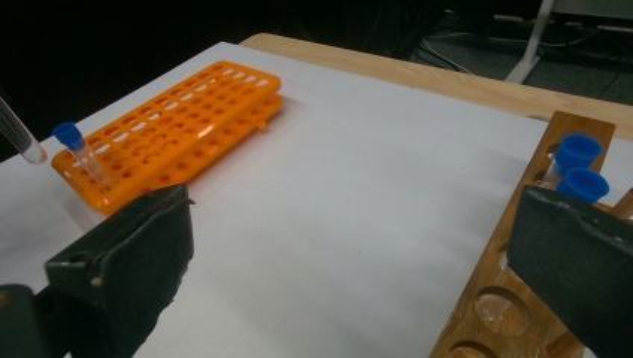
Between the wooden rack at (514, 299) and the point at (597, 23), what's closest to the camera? wooden rack at (514, 299)
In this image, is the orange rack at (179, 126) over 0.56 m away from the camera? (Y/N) N.
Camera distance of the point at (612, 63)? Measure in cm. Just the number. 144.8
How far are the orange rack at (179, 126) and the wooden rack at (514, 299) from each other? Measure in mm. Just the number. 342
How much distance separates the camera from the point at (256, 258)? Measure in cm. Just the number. 28.1
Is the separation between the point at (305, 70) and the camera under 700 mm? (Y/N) Y.
